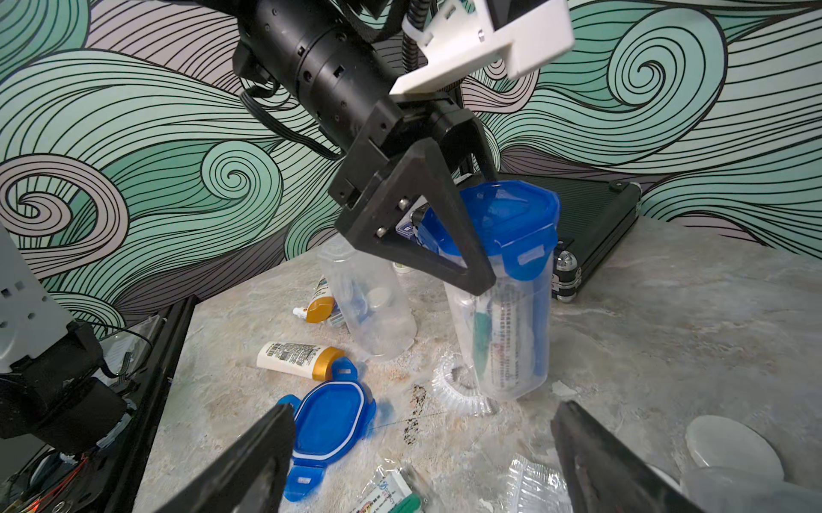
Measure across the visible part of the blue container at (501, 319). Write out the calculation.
Physical size ~ 16.2 cm
Edge pixels: (491, 397), (507, 181)
Size in the image = sqrt((507 - 491)**2 + (397 - 181)**2) = 217 px
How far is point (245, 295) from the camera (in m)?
0.574
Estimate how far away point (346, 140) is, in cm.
17.8
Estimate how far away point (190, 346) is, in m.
0.476
